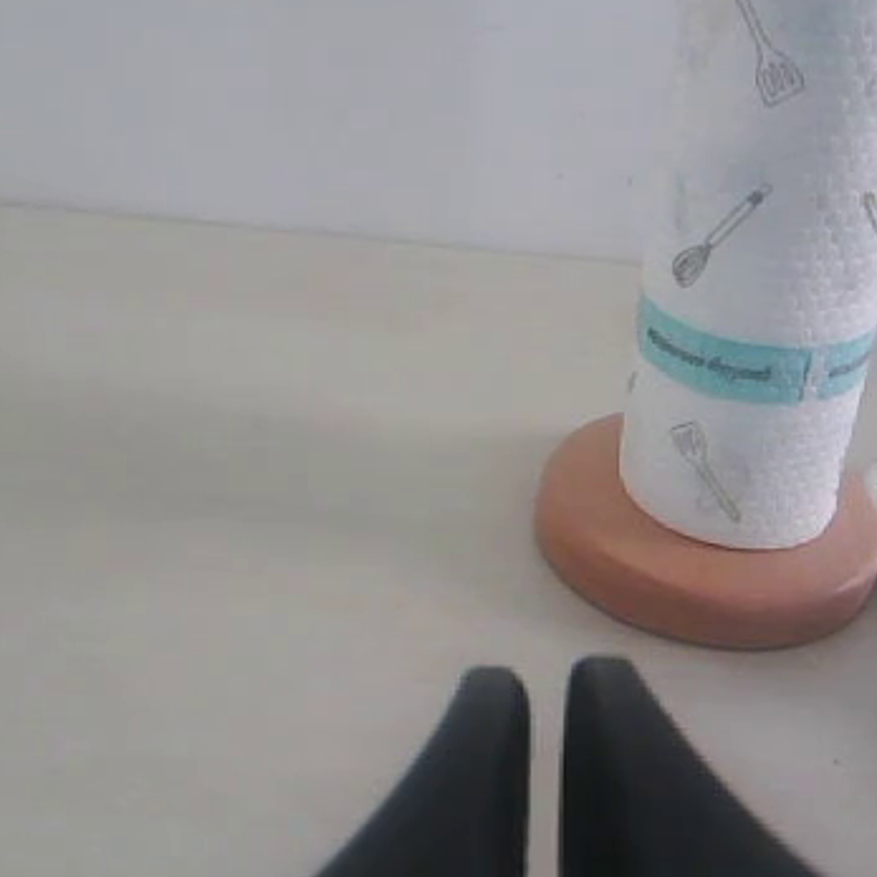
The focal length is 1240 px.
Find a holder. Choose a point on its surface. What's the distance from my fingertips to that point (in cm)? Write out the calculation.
Where the fingertips would meet: pixel (563, 808), depth ≈ 12.0 cm
Holder: pixel (703, 569), depth ≈ 40.8 cm
Forward = object depth − fingertip depth = 40.8 − 12.0 = 28.8 cm
Right of the fingertips ≈ 5.0 cm
Down from the fingertips ≈ -0.1 cm
Straight-line distance = √(forward² + right² + down²) = √(28.8² + 5.0² + (-0.1)²) = 29.2 cm
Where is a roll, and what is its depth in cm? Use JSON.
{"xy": [779, 203], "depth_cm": 34.1}
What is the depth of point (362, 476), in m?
0.47
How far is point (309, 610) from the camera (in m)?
0.40
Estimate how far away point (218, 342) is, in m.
0.55
